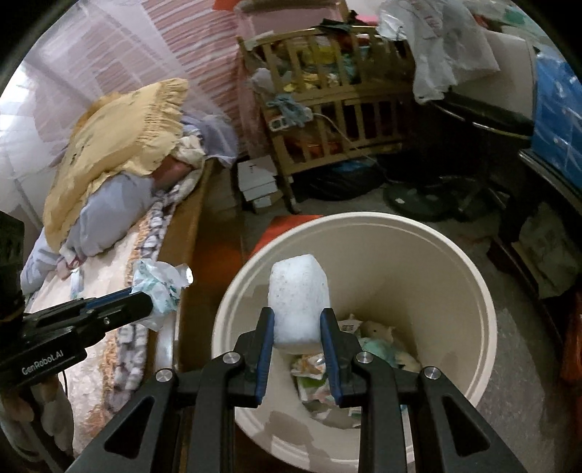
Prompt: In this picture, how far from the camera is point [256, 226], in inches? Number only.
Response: 40.8

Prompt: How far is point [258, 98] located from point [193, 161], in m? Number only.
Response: 0.478

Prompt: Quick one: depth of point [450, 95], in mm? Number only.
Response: 492

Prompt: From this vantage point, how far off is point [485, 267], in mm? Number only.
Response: 602

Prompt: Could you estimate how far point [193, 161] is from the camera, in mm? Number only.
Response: 445

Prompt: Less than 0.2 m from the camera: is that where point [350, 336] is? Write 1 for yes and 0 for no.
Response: 1

